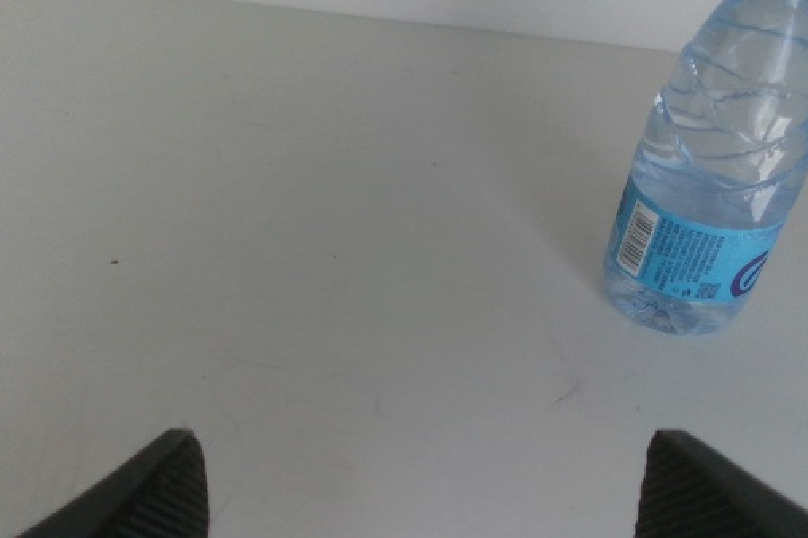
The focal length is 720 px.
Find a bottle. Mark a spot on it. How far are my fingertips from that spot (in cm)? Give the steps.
Where the fingertips would meet: at (429, 477), depth: about 11.9 cm
Bottle: at (727, 145), depth: about 26.3 cm
Forward = object depth - fingertip depth = 26.3 - 11.9 = 14.4 cm
Right of the fingertips: about 11.6 cm
Down from the fingertips: about -8.2 cm
Straight-line distance = sqrt(forward^2 + right^2 + down^2) = sqrt(14.4^2 + 11.6^2 + (-8.2)^2) = 20.2 cm
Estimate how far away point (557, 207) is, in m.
0.391
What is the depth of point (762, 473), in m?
0.264
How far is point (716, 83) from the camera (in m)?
0.259
